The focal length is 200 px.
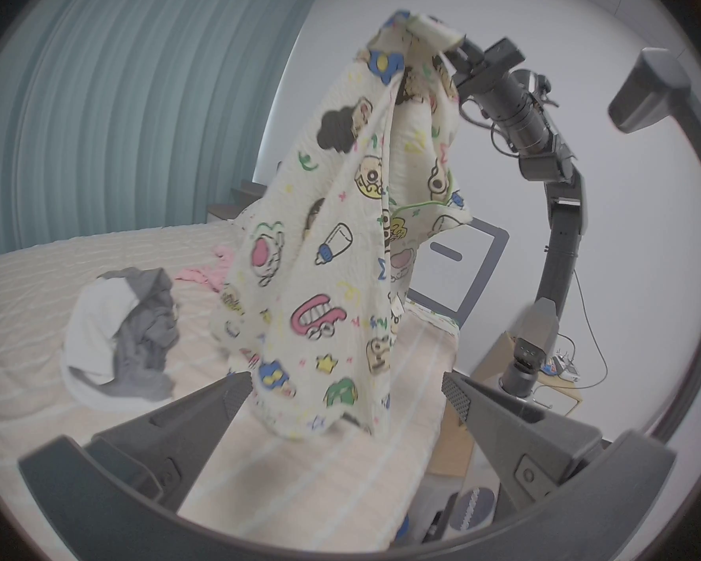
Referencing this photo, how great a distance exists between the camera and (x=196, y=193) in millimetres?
1177

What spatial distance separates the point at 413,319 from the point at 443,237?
15.61 inches

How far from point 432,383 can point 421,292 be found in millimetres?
535

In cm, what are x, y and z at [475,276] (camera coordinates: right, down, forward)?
(56.0, -1.5, 83.4)

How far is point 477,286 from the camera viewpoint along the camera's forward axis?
83.6cm

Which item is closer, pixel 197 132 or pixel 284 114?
pixel 197 132

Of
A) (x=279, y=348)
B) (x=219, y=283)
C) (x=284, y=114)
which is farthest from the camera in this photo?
(x=284, y=114)

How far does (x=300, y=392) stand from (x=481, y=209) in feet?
3.300

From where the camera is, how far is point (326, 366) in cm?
20.5

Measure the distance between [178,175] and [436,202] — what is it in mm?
1552

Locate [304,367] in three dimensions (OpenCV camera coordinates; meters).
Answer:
(-0.048, 0.091, 0.202)

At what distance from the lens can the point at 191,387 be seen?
0.990ft

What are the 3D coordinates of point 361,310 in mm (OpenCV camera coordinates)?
(10, 27, 188)

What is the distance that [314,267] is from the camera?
0.173 m

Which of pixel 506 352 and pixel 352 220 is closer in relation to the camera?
pixel 352 220

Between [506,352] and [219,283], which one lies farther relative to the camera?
[506,352]

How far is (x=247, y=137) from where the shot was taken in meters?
1.275

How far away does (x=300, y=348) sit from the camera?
0.195 metres

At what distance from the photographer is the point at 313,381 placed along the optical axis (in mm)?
209

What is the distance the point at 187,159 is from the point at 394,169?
1.510 metres

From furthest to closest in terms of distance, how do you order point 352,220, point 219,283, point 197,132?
point 197,132
point 219,283
point 352,220

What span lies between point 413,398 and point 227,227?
1.229 m

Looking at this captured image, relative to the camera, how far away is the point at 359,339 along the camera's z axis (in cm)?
19.8
